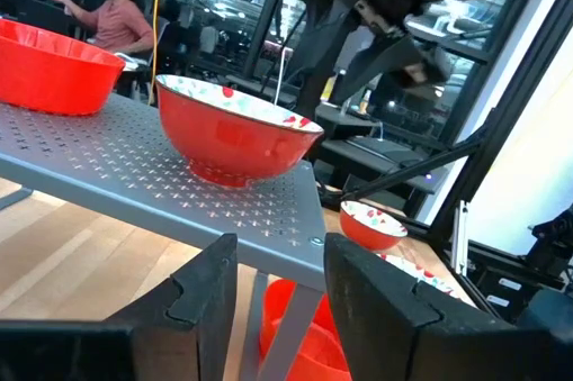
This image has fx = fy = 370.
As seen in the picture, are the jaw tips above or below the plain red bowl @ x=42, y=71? The jaw tips appear below the plain red bowl @ x=42, y=71 in the picture.
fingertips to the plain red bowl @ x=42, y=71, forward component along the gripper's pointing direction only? 7.4 inches.
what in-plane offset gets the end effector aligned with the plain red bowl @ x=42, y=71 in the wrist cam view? Go 6.5 inches to the left and 1.6 inches up.
